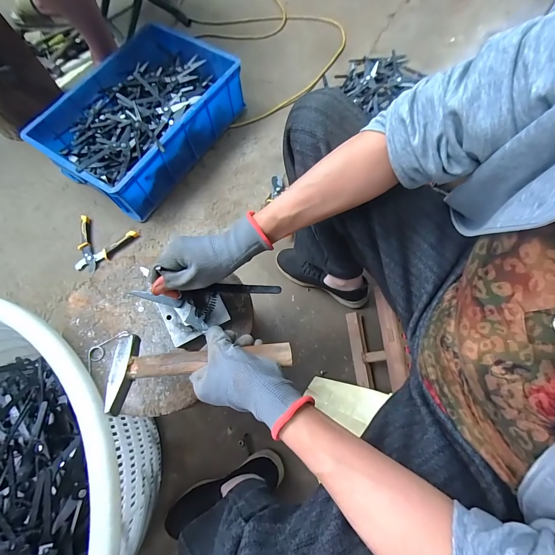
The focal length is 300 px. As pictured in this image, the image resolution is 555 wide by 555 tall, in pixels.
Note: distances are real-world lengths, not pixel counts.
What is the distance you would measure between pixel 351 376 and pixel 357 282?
221mm

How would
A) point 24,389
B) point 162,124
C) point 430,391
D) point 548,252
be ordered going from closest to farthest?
1. point 548,252
2. point 430,391
3. point 24,389
4. point 162,124

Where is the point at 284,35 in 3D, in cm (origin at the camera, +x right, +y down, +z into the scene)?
(2.5, -83.4, 102.1)

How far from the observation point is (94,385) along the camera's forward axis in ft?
1.279

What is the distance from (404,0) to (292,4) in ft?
1.380

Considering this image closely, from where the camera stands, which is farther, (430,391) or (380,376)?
(380,376)

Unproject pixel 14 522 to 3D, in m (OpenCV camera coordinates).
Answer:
(-0.414, 0.386, 0.467)

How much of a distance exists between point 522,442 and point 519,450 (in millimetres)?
11

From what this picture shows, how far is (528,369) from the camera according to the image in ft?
0.683

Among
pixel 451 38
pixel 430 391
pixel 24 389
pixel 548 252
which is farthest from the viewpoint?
pixel 451 38

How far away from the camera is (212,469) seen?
2.042ft

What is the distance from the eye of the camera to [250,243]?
34.2 cm

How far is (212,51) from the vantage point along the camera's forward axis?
82.3 cm

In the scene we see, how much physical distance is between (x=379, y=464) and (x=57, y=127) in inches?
40.81

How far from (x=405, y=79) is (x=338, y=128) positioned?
77.6cm

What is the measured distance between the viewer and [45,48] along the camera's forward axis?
1054mm

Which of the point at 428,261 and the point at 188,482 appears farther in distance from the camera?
the point at 188,482

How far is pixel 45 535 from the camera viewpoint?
455 mm

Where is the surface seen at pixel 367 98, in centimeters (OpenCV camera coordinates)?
(27.5, -54.6, 90.4)

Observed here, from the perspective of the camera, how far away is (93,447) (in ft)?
1.155

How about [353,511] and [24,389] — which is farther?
[24,389]

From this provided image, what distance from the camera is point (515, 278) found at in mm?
221

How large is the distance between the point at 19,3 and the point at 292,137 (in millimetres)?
1432
